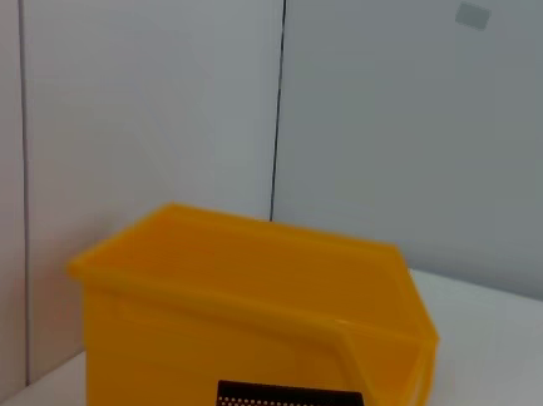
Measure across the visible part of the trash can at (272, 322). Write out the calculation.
Real size ~ 23.8 cm
Edges: (84, 322), (432, 322)
Apparent size = 432 - 84 = 348 px
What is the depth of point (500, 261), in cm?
77.7
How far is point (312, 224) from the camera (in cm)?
86.2
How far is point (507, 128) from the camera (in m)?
0.750
